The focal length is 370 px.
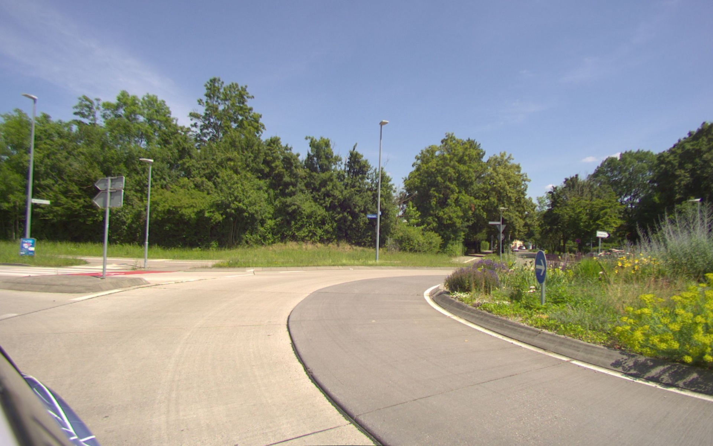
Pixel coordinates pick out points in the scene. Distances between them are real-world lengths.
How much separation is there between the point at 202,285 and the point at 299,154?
23898 millimetres

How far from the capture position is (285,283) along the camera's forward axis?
12.0 metres

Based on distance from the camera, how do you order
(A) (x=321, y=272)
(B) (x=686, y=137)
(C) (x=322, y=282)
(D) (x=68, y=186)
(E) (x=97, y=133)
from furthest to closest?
(B) (x=686, y=137), (E) (x=97, y=133), (D) (x=68, y=186), (A) (x=321, y=272), (C) (x=322, y=282)

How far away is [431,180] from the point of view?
145 feet

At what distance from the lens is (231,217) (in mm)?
28545

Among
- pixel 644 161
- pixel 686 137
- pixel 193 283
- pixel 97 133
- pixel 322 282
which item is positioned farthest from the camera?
pixel 644 161

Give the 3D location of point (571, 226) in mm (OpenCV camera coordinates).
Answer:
(30084, 591, 50589)

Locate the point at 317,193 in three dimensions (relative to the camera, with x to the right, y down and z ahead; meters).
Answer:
(-3.02, -2.49, 33.58)

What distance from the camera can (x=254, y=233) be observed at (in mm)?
29918

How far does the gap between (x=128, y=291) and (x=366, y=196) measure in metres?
24.7

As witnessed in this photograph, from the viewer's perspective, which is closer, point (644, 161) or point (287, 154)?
point (287, 154)

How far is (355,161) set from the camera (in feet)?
111

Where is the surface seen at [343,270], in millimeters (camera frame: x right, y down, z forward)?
(-404, 2472, 19368)

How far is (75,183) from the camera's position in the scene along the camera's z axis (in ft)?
97.1

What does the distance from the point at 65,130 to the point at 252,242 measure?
76.6ft

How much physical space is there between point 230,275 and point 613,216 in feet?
165

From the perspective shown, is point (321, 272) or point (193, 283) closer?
point (193, 283)

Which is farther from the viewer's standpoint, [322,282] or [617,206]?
[617,206]

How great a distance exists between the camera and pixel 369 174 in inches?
1379

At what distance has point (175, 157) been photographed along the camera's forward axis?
32320mm

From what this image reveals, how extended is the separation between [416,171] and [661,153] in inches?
1245

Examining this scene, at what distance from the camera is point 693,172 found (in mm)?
44612

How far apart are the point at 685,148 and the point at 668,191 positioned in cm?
529
